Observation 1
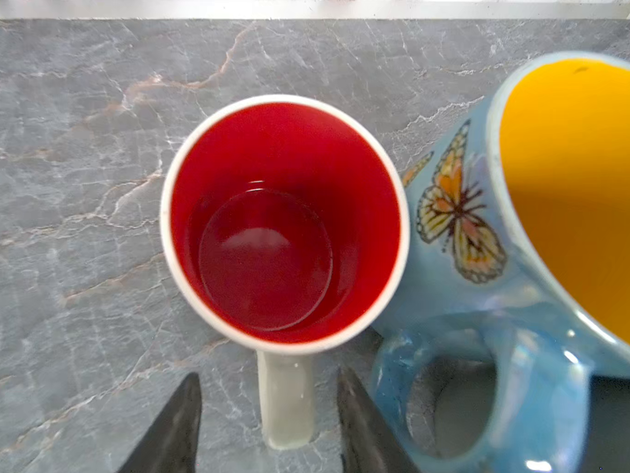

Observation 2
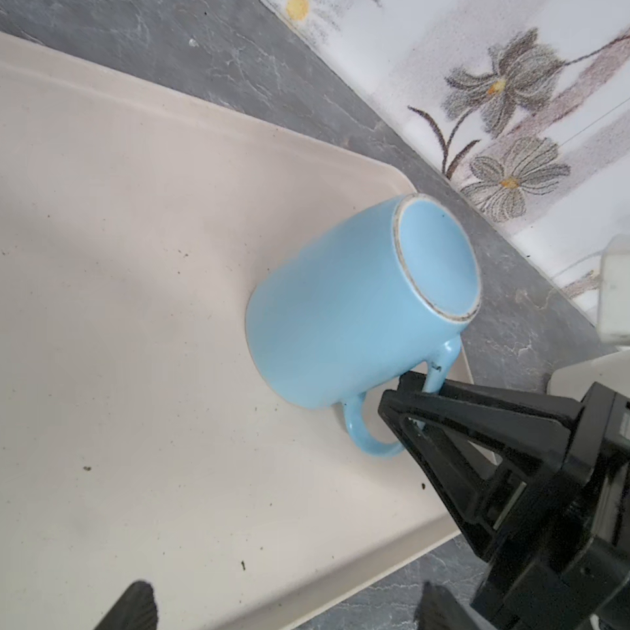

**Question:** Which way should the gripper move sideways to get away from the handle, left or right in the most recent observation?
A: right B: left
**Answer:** B

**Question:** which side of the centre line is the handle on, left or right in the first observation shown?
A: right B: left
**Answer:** A

